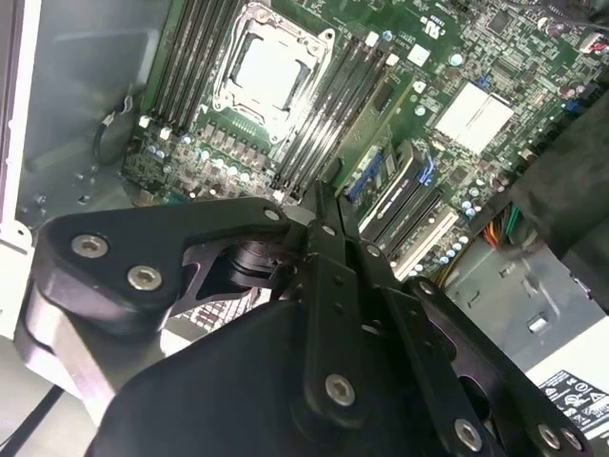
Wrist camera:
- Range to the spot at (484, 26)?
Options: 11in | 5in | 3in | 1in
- 11in
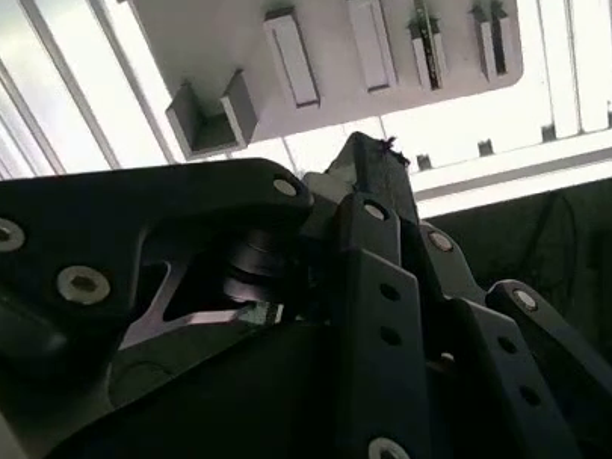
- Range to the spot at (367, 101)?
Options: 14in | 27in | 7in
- 14in
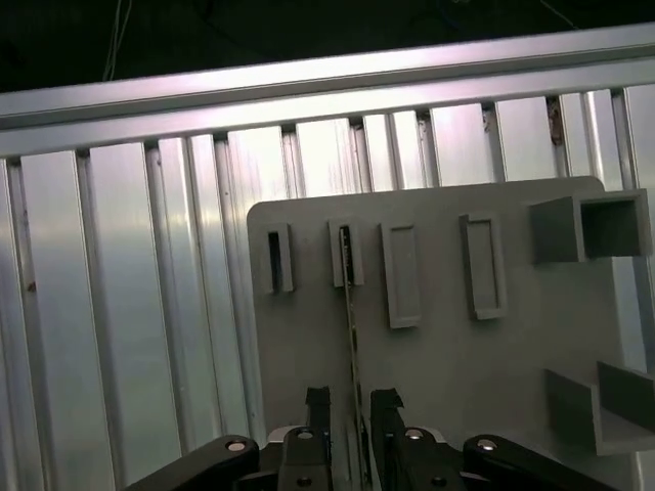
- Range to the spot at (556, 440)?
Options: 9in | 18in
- 9in
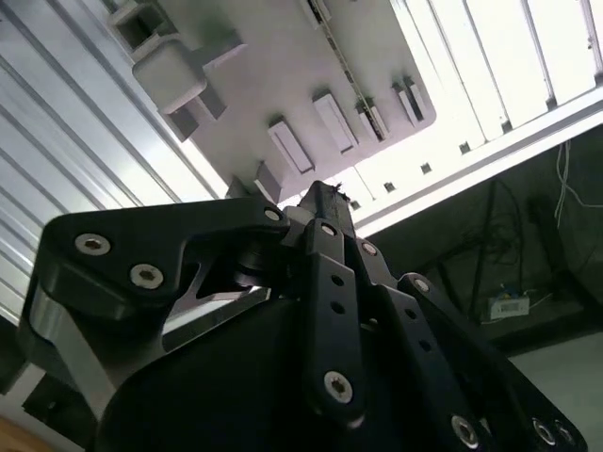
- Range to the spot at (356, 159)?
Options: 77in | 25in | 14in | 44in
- 14in
